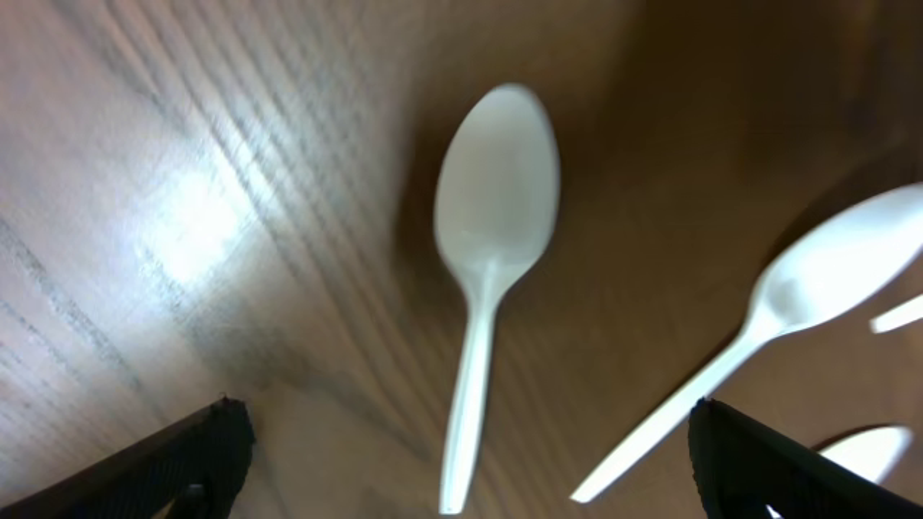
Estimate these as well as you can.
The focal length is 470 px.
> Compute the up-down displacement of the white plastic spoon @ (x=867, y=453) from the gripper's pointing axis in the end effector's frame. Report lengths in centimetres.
Down 8.9 cm
